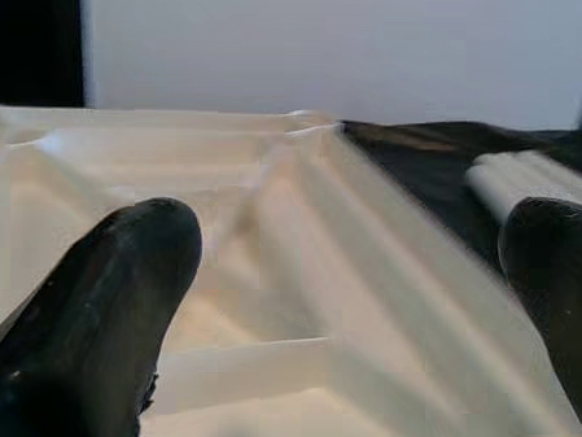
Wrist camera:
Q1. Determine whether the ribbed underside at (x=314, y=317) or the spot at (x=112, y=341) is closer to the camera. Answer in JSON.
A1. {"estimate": "spot at (x=112, y=341)"}

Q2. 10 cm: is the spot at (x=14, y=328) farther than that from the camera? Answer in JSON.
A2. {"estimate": false}

